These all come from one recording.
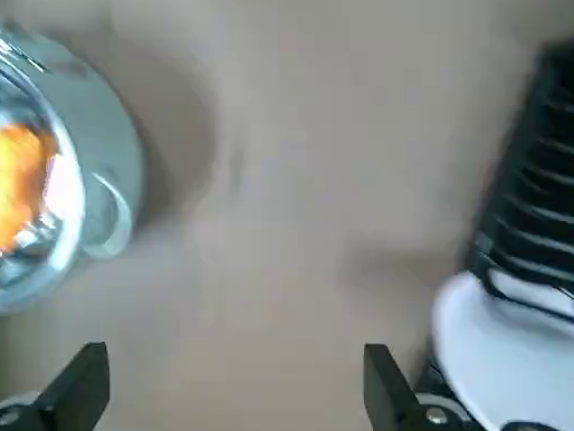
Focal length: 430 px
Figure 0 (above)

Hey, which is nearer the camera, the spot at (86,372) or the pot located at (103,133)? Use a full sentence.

Between the spot at (86,372) and the pot located at (103,133), the one more in the foreground is the spot at (86,372).

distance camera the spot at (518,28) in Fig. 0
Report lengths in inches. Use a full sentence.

Along the camera's viewing axis, the spot at (518,28) in Fig. 0 is 15.4 inches out.

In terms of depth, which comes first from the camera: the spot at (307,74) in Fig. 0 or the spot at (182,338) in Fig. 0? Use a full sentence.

Between the spot at (307,74) in Fig. 0 and the spot at (182,338) in Fig. 0, the one that comes first in depth is the spot at (307,74) in Fig. 0.

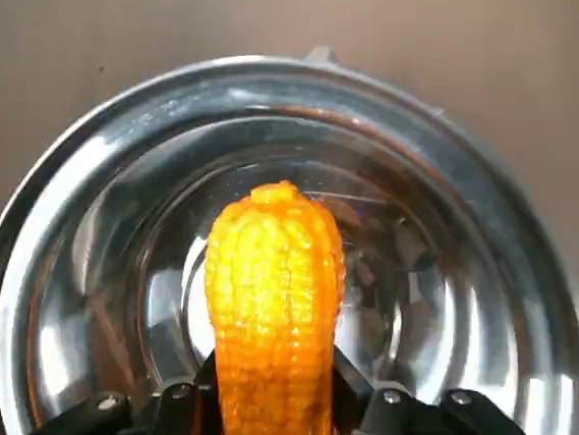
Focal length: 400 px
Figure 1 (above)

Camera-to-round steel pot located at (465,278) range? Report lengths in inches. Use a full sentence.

From where the picture was taken, the round steel pot located at (465,278) is about 6.8 inches away.

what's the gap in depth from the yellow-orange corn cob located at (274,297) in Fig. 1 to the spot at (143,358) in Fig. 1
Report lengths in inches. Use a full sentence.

Compared with the yellow-orange corn cob located at (274,297) in Fig. 1, the spot at (143,358) in Fig. 1 is farther from the lens by 3.0 inches.

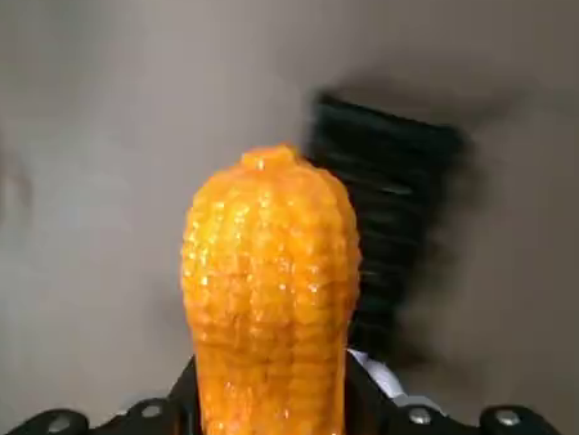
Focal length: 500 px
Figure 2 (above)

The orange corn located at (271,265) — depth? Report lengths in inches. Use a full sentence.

The range from the camera to the orange corn located at (271,265) is 4.3 inches.

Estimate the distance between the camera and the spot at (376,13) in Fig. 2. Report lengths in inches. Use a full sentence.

The spot at (376,13) in Fig. 2 has a depth from the camera of 15.1 inches.

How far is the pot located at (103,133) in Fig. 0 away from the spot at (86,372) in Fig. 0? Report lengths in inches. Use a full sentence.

The direct distance between the pot located at (103,133) in Fig. 0 and the spot at (86,372) in Fig. 0 works out to 12.5 inches.

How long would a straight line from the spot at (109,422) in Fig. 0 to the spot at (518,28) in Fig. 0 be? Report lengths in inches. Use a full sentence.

A straight line from the spot at (109,422) in Fig. 0 to the spot at (518,28) in Fig. 0 would be 25.1 inches long.

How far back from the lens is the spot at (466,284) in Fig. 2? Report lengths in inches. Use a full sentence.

The spot at (466,284) in Fig. 2 has a depth from the camera of 17.8 inches.

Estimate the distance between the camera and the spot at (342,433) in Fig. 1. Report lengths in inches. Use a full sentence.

The spot at (342,433) in Fig. 1 appears at a camera distance of 3.3 inches.

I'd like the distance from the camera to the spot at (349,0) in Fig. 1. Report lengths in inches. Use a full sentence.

Relative to the camera, the spot at (349,0) in Fig. 1 sits at a depth of 10.5 inches.

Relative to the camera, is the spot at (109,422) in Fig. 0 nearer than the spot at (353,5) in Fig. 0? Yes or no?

No

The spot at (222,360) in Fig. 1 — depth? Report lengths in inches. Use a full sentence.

The distance from the camera to the spot at (222,360) in Fig. 1 is 4.9 inches.

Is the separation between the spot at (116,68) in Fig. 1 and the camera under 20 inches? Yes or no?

Yes

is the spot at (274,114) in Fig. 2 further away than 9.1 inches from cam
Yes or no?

Yes

